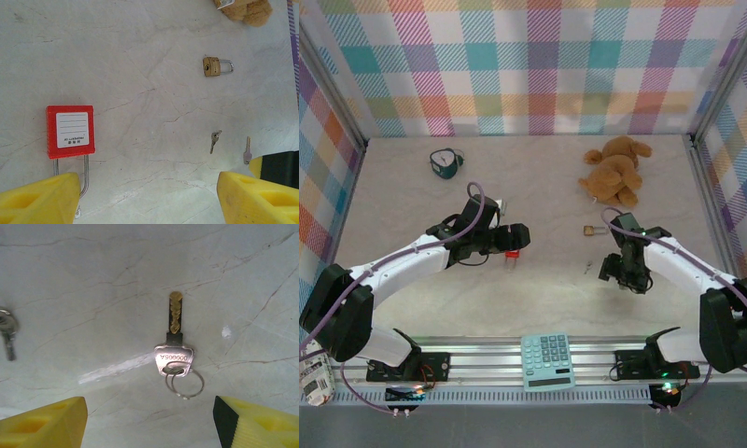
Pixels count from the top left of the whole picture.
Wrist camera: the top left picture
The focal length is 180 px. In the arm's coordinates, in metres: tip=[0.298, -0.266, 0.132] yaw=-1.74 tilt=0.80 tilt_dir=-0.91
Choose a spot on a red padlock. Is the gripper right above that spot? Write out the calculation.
Red padlock: pixel (70, 132)
Where the gripper would land: (85, 158)
Gap right in the picture ≈ -0.019 m
Gap up in the picture ≈ 0.025 m
Picture right, in the arm's axes = (cos(yaw), sin(yaw)) = (cos(-1.74), sin(-1.74)) = (-0.168, -0.986)
Picture up, in the arm's axes = (-sin(yaw), cos(yaw)) = (0.986, -0.168)
Move = gap right × picture right + gap up × picture up = -0.019 × (-0.168, -0.986) + 0.025 × (0.986, -0.168) = (0.028, 0.015) m
Target = tip + move = (0.298, -0.266) + (0.028, 0.015) = (0.326, -0.251) m
Distance to move = √(0.028² + 0.015²) = 0.032 m
Lined up (within 0.02 m)? 0.032 ≥ 0.02, so no
